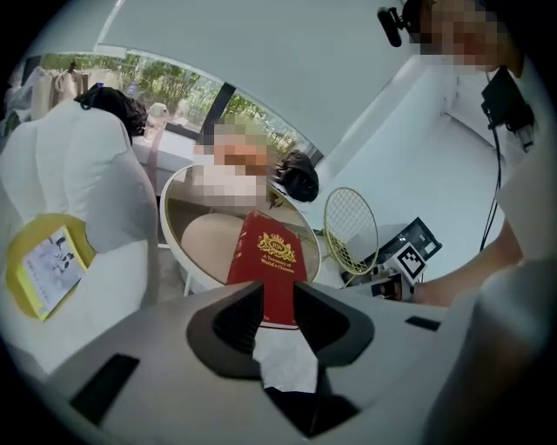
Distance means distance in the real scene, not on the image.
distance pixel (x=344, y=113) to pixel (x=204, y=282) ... 50.4 inches
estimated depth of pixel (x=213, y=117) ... 24.1 inches
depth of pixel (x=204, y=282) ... 7.8 inches
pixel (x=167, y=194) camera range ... 10.3 inches
